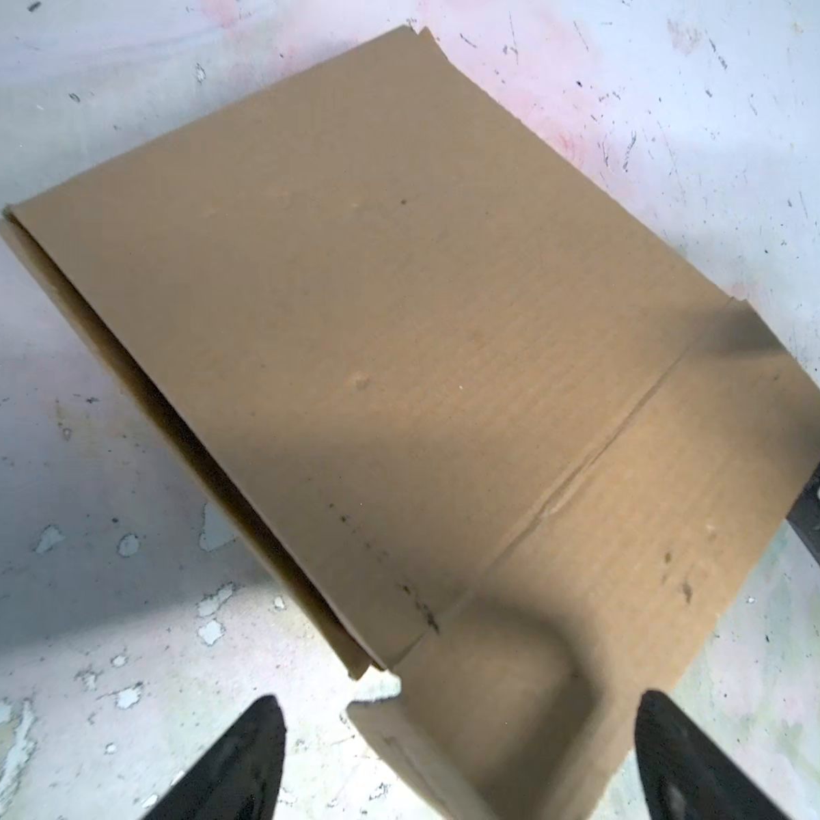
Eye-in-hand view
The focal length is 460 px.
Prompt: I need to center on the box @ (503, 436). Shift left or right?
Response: Right.

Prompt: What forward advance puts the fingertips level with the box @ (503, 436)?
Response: 1.8 in.

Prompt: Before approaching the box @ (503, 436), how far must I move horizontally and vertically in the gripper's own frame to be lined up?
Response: 0.5 in to the right, 1.4 in up.

